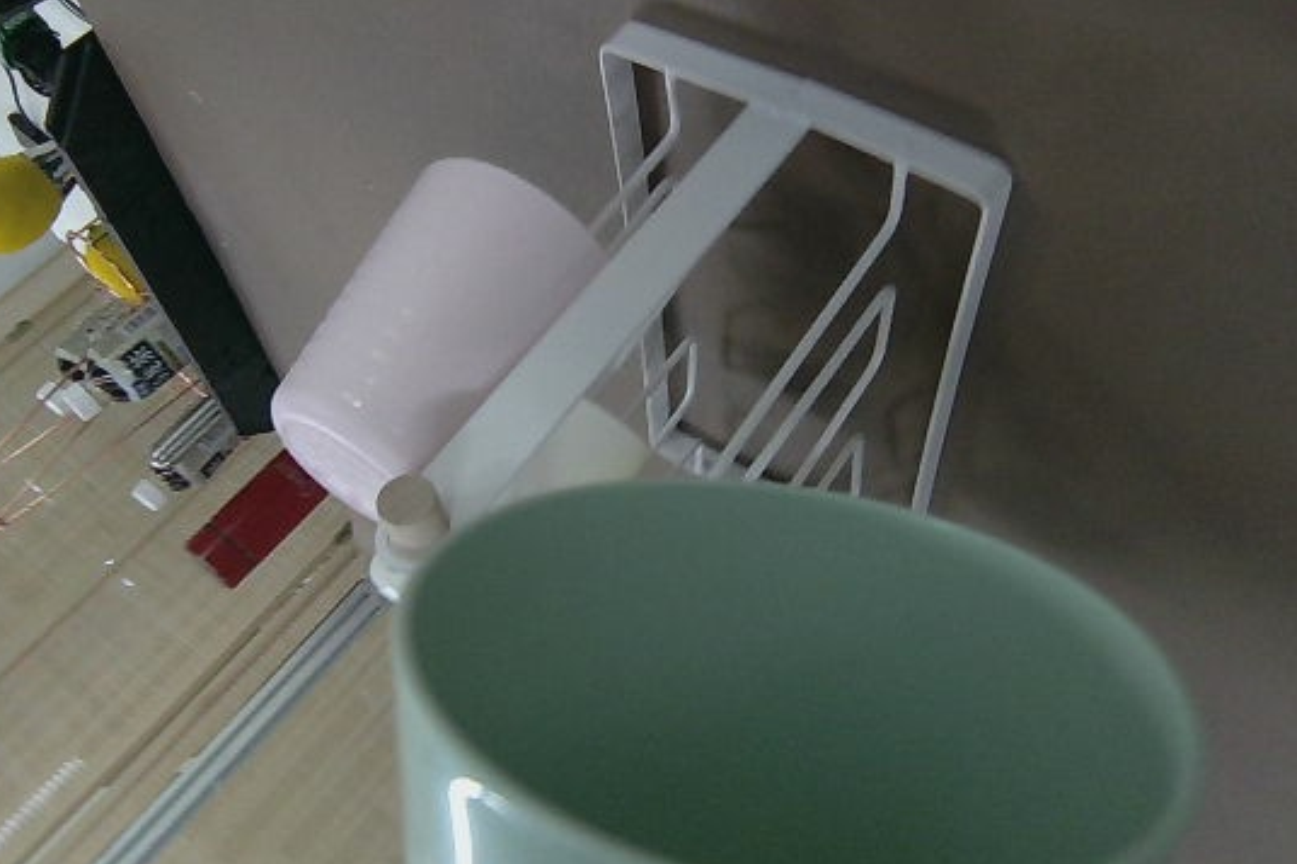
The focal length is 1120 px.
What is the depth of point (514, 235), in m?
0.31
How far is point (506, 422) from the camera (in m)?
0.28
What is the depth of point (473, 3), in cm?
39.6
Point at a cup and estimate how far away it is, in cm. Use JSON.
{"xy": [475, 262], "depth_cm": 30.6}
